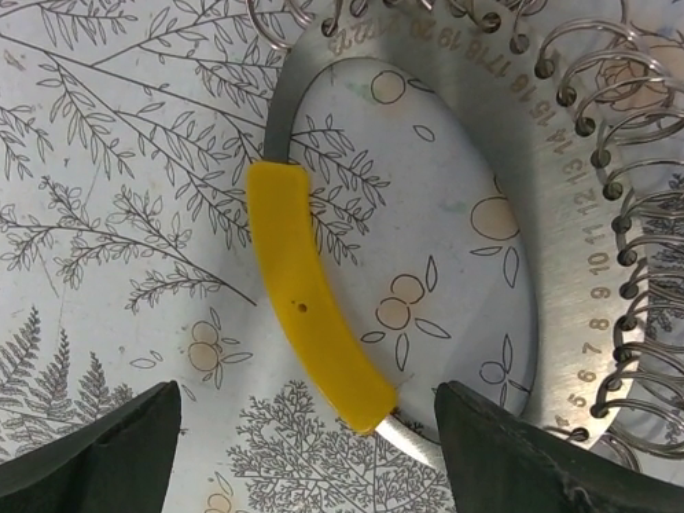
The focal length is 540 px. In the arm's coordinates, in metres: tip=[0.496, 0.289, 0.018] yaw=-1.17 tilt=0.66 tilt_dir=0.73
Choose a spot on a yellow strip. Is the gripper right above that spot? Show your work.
Yellow strip: at (333, 359)
Spot straight below the gripper: (316, 383)
Error right in the image ≈ 0.005 m
Error up in the image ≈ 0.008 m
Image right, in the arm's axes = (cos(yaw), sin(yaw)) = (cos(-1.17), sin(-1.17)) = (0.390, -0.921)
Image up, in the arm's axes = (-sin(yaw), cos(yaw)) = (0.921, 0.390)
Move = error right × image right + error up × image up = 0.005 × (0.390, -0.921) + 0.008 × (0.921, 0.390) = (0.009, -0.001) m
New position = tip + move = (0.496, 0.289) + (0.009, -0.001) = (0.505, 0.288) m
Distance to move = √(0.009² + (-0.001)²) = 0.009 m
Lined up (within 0.02 m)? 0.009 < 0.02, so yes
